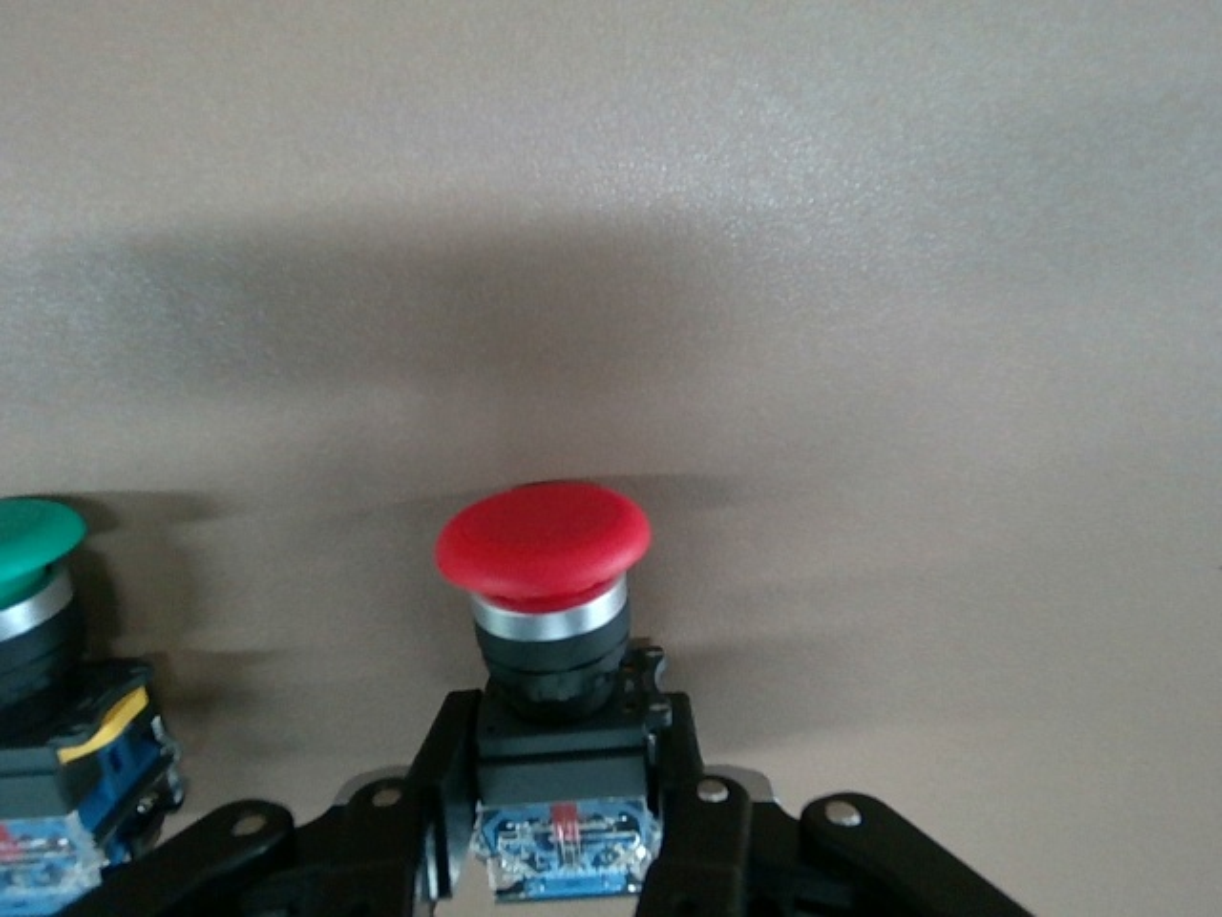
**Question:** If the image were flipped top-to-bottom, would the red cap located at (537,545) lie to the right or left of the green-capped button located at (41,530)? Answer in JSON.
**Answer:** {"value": "right"}

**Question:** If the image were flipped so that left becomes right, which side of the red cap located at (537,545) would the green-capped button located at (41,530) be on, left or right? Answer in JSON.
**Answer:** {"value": "right"}

